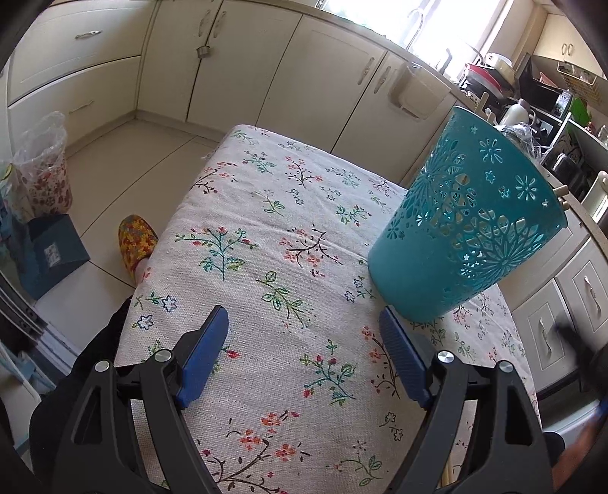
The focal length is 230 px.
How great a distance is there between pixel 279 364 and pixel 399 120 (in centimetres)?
104.7

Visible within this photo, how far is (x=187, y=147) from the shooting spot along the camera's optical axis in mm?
932

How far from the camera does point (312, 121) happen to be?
923mm

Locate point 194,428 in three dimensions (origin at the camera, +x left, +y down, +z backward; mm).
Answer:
(51, 86, -77)

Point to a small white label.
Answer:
(50, 254)

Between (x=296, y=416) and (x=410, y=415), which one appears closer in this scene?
(x=296, y=416)

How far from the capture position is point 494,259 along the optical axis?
0.117m

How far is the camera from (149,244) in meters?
0.470

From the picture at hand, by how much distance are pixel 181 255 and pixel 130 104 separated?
1.321 metres

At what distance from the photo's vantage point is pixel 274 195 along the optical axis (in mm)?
218

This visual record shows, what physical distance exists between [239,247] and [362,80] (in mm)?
949

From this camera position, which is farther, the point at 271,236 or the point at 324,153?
the point at 324,153

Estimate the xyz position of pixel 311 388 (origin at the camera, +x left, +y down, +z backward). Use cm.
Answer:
(-0.6, 8.2, -11.7)

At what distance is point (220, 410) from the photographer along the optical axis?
0.292 feet

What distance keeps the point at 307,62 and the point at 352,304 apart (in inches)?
38.12

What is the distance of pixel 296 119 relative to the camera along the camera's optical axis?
0.924 meters

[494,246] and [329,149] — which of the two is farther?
[329,149]

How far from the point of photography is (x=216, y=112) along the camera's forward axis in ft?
3.011
